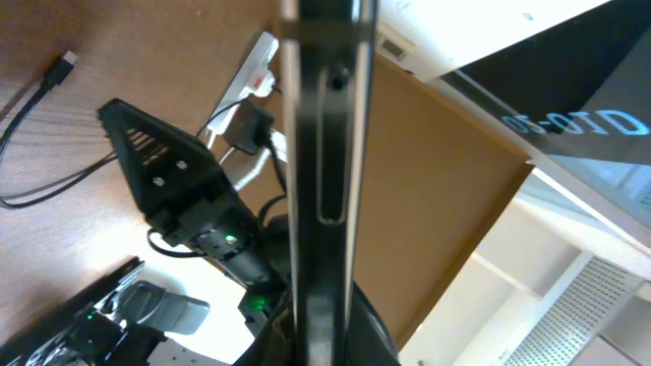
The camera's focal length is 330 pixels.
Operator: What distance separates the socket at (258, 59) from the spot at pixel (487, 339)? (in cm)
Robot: approximately 267.6 centimeters
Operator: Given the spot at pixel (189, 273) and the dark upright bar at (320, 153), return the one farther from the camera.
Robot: the spot at pixel (189, 273)
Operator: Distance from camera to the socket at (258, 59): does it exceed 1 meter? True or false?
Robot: false
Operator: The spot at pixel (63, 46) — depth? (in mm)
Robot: approximately 237 millimeters
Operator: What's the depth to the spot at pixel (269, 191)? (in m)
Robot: approximately 1.002 meters
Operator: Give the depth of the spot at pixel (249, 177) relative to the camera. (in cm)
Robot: approximately 29.2 centimeters
